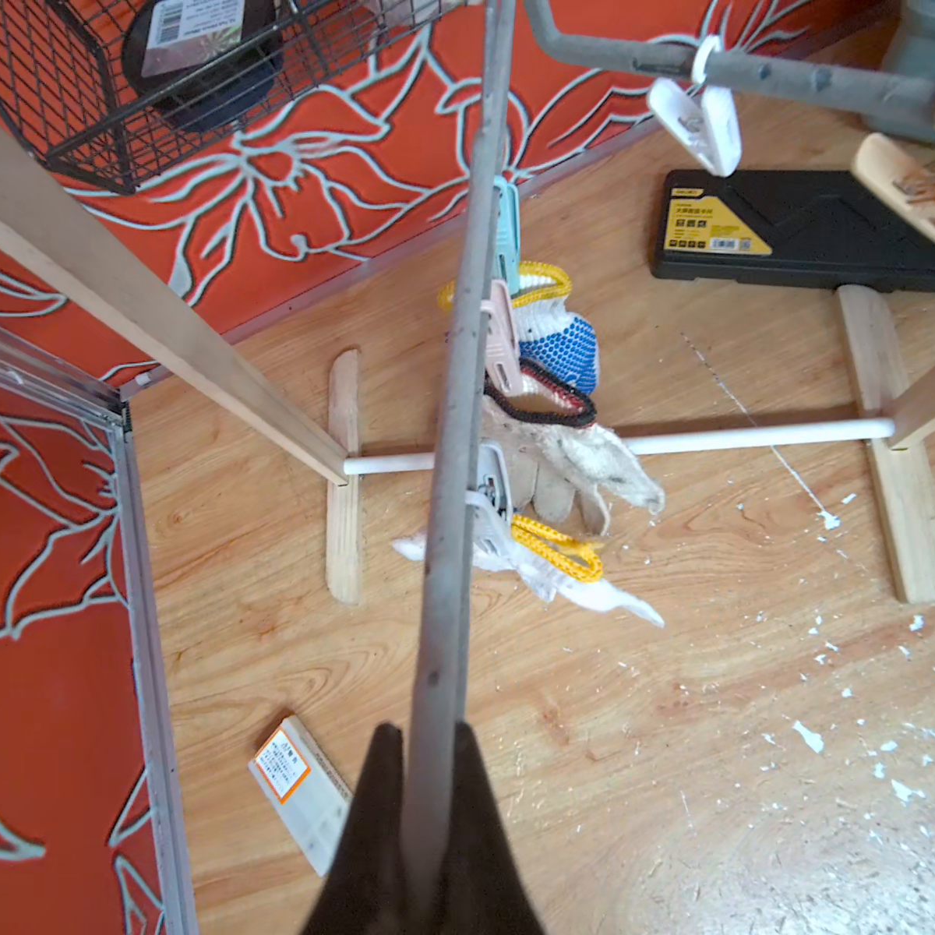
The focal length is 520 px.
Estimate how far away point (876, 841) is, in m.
0.33
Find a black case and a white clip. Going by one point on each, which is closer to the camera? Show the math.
Black case: at (836, 238), depth ≈ 40.3 cm
White clip: at (711, 114), depth ≈ 21.3 cm
Depths: 21.3 < 40.3
Answer: white clip
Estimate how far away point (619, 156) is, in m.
0.50
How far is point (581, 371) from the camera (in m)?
0.31
